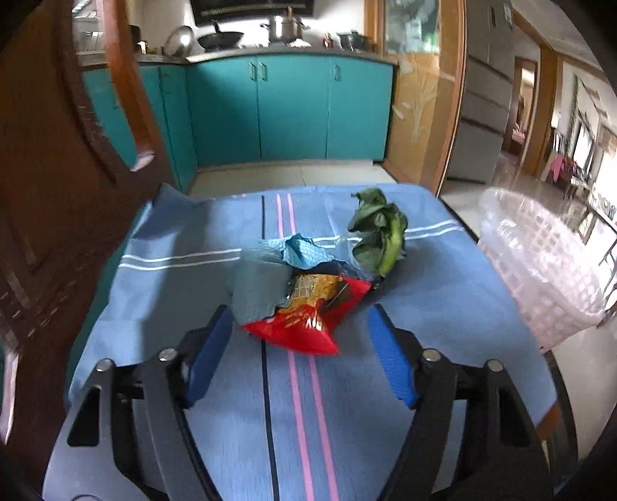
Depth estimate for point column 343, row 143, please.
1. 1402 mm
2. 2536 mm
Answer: 1.
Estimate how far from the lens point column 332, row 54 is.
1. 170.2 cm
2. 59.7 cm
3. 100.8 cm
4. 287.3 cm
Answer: 3.
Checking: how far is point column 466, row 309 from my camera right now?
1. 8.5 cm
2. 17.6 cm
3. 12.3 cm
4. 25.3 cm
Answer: 2.
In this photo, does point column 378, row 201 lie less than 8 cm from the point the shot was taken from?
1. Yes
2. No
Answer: 2.
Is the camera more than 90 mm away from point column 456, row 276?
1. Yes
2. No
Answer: 1.
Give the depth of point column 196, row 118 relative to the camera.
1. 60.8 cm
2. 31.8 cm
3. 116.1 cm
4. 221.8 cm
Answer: 3.
